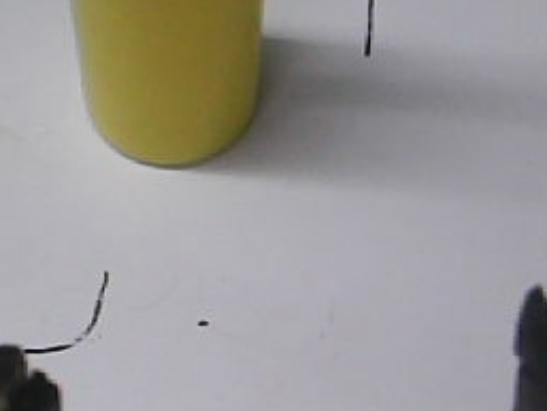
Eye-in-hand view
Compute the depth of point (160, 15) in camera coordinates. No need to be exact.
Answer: 30 centimetres.
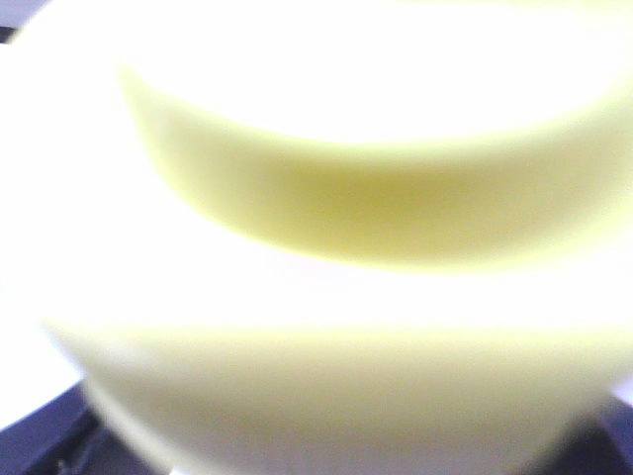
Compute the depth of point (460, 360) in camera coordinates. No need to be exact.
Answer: 19 centimetres.
